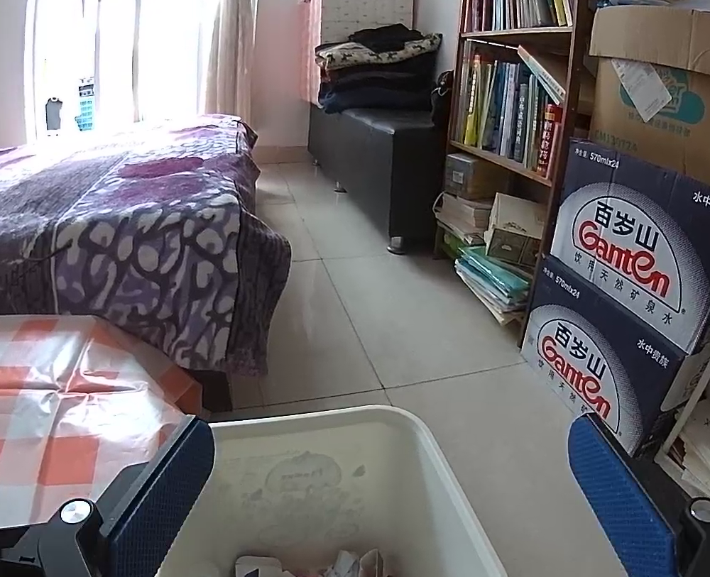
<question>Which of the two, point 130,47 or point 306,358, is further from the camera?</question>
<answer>That's point 130,47.</answer>
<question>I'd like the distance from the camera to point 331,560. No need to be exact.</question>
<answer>The depth is 44 cm.</answer>
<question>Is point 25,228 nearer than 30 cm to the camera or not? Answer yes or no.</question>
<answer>No</answer>
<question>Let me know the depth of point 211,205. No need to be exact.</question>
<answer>60 cm, roughly.</answer>
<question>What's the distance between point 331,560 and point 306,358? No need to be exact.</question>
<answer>Roughly 47 cm in a straight line.</answer>
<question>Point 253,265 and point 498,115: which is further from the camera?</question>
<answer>Point 498,115 is deeper.</answer>
